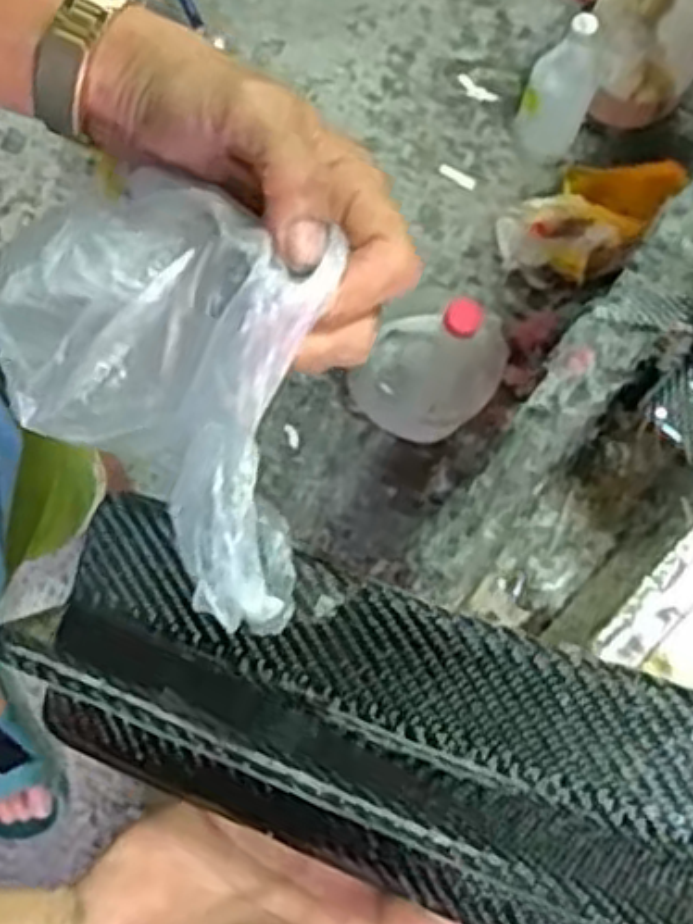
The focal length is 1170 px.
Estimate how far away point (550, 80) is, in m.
1.44
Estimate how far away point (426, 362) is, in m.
1.32
